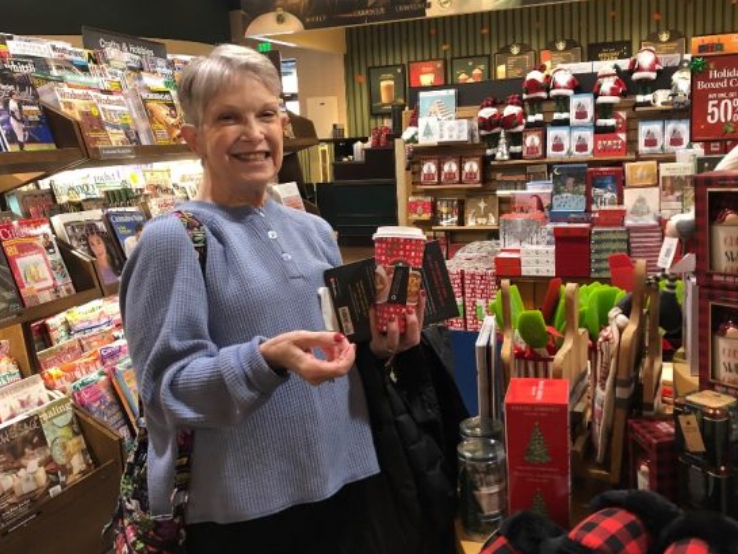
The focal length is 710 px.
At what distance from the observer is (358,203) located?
26.1 feet

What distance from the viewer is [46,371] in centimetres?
288

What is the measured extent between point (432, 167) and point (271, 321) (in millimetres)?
4543

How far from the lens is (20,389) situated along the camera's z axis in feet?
8.90

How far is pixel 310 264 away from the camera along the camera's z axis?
1490mm

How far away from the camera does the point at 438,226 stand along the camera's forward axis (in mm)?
6068

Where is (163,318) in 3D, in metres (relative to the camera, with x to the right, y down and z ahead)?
(-0.36, 0.07, 1.28)

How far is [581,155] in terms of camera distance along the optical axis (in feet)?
16.8

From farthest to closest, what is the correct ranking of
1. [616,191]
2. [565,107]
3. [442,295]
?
[565,107] > [616,191] > [442,295]

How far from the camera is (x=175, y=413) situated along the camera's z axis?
1.24 m

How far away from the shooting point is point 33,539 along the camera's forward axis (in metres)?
2.61

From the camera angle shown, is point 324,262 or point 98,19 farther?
point 98,19

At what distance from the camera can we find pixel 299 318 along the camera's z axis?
1423 mm

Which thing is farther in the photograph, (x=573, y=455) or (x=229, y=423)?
(x=573, y=455)

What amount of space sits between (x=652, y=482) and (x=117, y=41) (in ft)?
11.8

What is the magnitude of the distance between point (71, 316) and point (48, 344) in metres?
0.16

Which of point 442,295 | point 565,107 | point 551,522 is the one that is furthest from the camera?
point 565,107

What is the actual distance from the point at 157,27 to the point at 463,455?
11.0 meters

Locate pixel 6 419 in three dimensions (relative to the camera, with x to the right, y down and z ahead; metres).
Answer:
(-1.32, 0.52, 2.64)

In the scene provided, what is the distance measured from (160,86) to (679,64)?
3.56 m

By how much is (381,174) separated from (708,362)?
255 inches

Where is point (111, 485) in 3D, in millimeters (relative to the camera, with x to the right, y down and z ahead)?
(-1022, 828, 2889)

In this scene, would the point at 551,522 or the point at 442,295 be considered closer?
the point at 551,522
